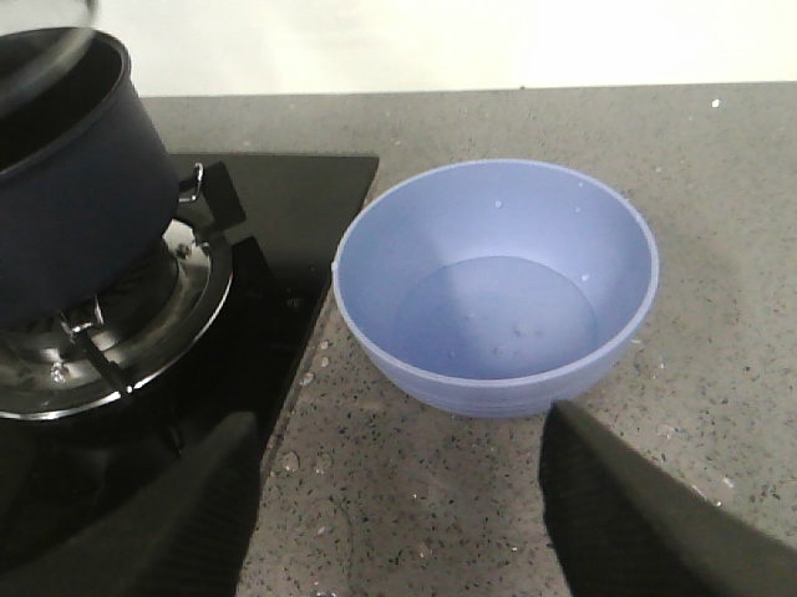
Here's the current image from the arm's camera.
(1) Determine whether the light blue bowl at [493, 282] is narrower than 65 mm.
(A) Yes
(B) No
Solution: B
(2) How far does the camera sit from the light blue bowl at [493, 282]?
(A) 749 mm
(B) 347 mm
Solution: B
